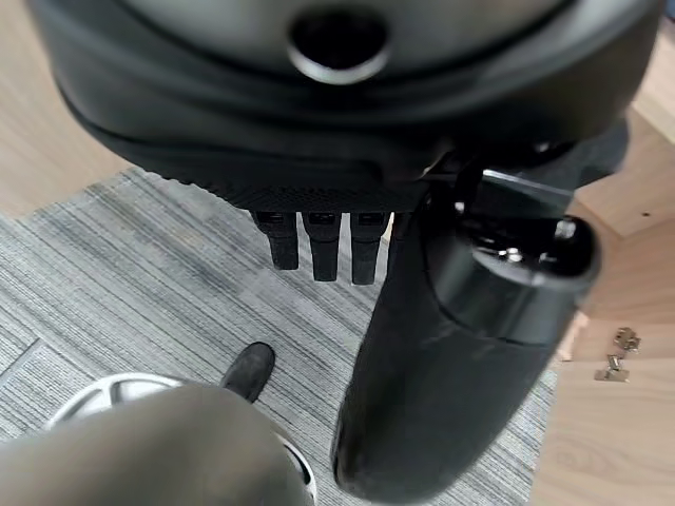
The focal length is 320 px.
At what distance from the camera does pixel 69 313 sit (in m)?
0.52

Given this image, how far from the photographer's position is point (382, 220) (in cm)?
12.9

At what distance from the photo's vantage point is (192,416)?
14.2 cm

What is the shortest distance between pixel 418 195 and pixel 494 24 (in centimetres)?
3.8

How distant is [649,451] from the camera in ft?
1.36

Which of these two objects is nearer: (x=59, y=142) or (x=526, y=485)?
(x=59, y=142)

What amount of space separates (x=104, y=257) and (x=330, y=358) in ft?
1.38

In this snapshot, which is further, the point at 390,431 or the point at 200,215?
the point at 200,215

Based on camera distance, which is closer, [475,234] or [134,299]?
[475,234]

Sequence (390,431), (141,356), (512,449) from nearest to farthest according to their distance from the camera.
(390,431) < (141,356) < (512,449)

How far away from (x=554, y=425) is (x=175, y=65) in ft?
2.44

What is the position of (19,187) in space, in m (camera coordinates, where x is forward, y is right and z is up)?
(0.474, -0.498, 0.116)

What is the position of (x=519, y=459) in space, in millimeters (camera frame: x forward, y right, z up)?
(604, 311, -364)

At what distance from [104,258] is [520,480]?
0.84 m

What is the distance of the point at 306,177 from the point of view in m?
0.06

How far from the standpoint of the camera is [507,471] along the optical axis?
59.5 cm

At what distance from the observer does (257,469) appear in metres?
0.14

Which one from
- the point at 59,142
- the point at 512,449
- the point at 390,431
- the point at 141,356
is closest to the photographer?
the point at 390,431

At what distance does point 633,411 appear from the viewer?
1.514 feet

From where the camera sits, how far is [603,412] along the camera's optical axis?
1.660ft

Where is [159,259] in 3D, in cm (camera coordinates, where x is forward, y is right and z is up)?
(56.1, -33.7, 0.9)

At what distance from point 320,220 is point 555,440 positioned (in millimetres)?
664

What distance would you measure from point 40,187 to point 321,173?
65.9 cm
